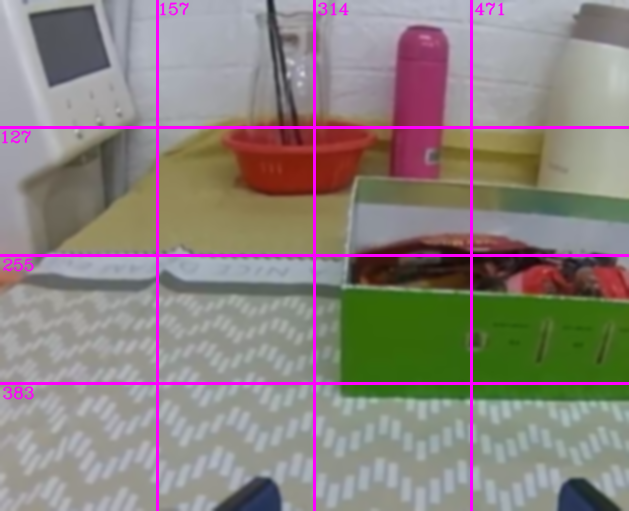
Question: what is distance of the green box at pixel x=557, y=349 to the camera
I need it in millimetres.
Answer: 308 mm

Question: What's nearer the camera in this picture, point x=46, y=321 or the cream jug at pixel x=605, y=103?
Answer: point x=46, y=321

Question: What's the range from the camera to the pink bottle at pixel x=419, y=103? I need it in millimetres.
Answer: 703 mm

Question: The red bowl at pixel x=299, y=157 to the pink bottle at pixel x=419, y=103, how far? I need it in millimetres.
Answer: 169 mm

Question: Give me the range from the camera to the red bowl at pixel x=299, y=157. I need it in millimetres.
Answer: 652 mm

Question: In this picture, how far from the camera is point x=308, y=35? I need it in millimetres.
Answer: 663 mm

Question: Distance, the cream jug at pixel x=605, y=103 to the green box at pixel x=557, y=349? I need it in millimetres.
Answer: 455 mm

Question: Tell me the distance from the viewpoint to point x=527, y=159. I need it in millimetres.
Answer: 782 mm

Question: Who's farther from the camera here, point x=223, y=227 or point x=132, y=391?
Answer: point x=223, y=227

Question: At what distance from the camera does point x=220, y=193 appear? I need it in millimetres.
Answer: 691 mm

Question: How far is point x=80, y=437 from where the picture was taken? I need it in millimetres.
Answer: 304 mm

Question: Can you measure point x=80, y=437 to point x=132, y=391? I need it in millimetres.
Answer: 49 mm

